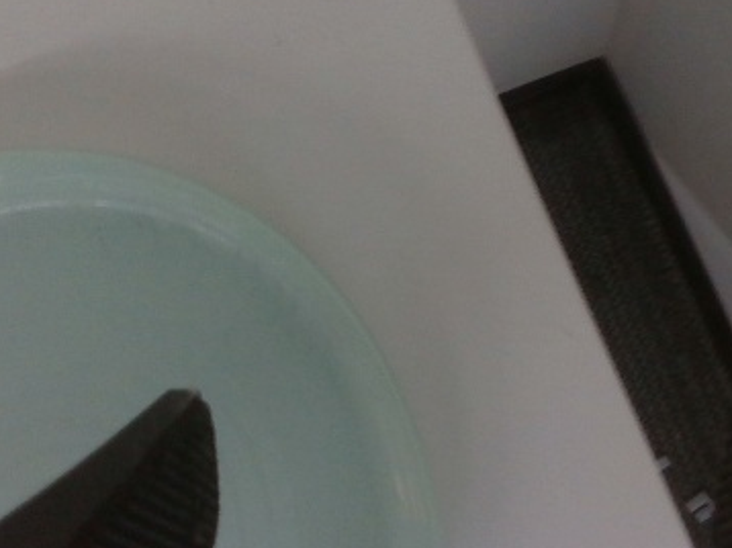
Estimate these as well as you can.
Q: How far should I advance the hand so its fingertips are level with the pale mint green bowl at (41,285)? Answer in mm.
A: 110
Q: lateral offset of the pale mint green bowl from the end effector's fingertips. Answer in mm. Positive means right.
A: -100
